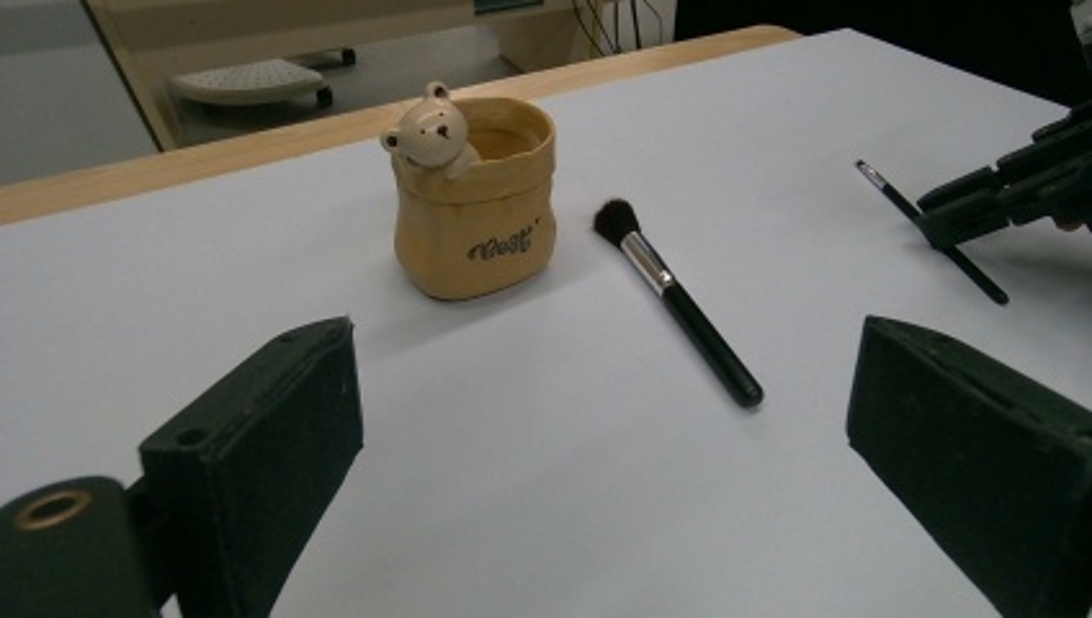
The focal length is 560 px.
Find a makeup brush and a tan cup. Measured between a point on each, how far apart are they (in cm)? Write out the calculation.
Makeup brush: pixel (616, 217), depth ≈ 32.2 cm
Tan cup: pixel (475, 230), depth ≈ 26.0 cm
Gap in the image plane ≈ 7.5 cm
Depth gap = 32.2 - 26.0 = 6.2 cm
Total distance = sqrt(gap in the image plane^2 + depth gap^2) = sqrt(7.5^2 + 6.2^2) = 9.7 cm
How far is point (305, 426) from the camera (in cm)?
7.9
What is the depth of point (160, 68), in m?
1.178
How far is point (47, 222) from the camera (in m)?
0.331
